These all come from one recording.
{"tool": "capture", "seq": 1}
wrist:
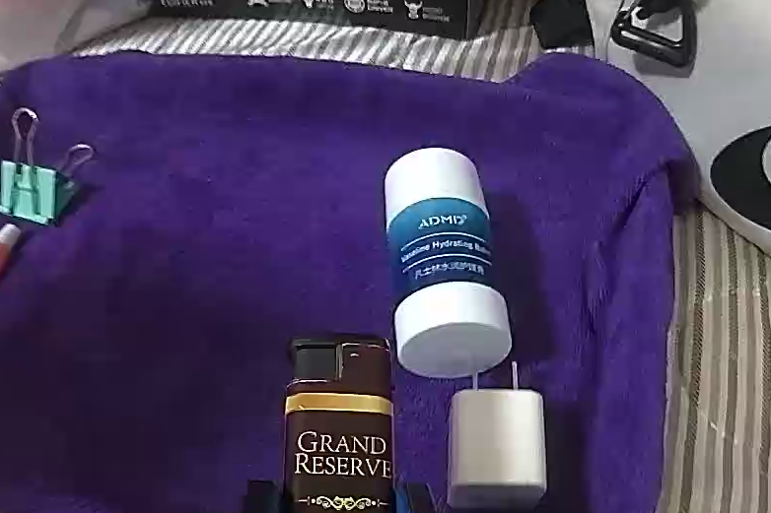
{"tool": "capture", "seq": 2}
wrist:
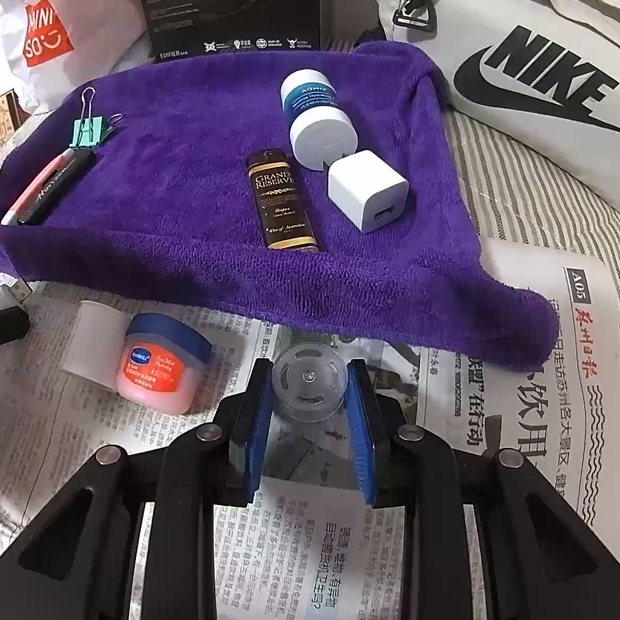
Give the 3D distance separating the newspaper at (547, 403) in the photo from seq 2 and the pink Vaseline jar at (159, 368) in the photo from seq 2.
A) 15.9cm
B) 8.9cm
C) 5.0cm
A)
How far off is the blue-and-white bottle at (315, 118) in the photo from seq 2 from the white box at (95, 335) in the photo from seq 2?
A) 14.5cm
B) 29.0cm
A)
